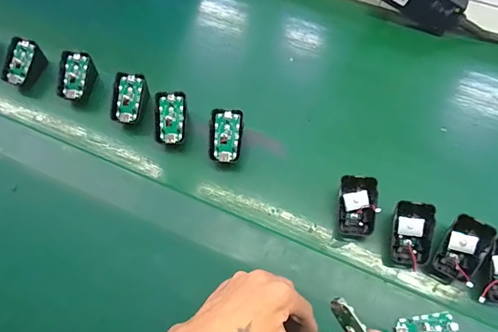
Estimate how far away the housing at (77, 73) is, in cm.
52.4
